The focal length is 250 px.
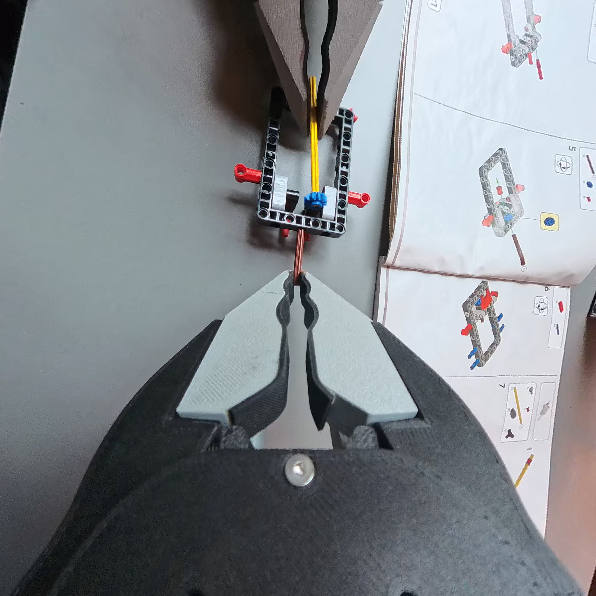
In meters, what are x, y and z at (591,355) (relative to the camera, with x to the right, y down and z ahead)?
(0.289, 0.056, 0.246)

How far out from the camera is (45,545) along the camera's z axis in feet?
0.515

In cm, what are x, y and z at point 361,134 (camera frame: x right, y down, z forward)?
(4.7, -11.9, 18.3)

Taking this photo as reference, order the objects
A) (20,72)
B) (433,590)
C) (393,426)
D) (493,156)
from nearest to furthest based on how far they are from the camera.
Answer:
(433,590) → (393,426) → (20,72) → (493,156)

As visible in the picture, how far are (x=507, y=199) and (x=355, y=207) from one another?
13.0cm

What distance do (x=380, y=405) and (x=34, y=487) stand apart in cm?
22.2

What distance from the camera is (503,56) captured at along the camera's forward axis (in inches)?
7.87

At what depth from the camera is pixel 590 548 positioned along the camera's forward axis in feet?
0.874

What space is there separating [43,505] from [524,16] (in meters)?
0.495

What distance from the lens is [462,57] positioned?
0.193 metres

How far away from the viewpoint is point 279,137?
0.560 ft

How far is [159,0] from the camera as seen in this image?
5.92 inches

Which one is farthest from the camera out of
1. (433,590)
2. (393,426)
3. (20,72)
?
(20,72)

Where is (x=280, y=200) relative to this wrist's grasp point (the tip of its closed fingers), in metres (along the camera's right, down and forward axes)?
(-0.010, -0.045, -0.003)

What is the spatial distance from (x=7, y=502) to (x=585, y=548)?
20.22 inches

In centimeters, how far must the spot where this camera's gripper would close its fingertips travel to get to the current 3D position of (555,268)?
22.3

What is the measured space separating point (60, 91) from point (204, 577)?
228mm

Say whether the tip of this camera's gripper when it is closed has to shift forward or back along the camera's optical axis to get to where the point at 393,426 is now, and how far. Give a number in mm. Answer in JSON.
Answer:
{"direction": "back", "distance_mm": 91}

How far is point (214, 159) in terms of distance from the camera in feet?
0.536

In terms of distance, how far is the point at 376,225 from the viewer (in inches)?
7.50

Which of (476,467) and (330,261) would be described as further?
(330,261)

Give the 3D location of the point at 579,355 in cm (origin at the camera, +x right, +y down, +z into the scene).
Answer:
(27.3, 5.6, 24.3)

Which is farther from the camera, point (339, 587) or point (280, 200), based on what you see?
point (280, 200)

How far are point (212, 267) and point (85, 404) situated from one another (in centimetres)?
11.6

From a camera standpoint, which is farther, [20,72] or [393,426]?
[20,72]

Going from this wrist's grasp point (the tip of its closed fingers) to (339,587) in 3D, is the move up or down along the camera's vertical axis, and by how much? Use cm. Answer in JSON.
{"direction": "down", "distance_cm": 5.7}

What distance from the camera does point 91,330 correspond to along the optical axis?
0.155 m
